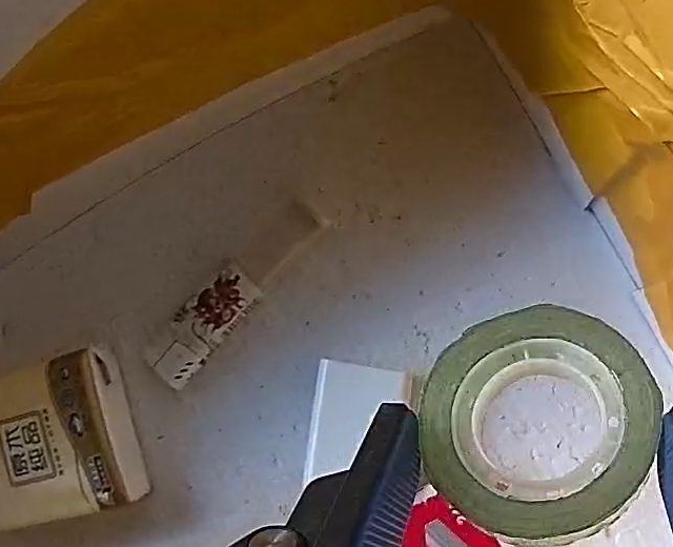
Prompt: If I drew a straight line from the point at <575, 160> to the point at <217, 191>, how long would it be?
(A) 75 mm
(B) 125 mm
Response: B

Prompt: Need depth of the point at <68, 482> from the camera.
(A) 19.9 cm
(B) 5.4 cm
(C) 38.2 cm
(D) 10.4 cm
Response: A

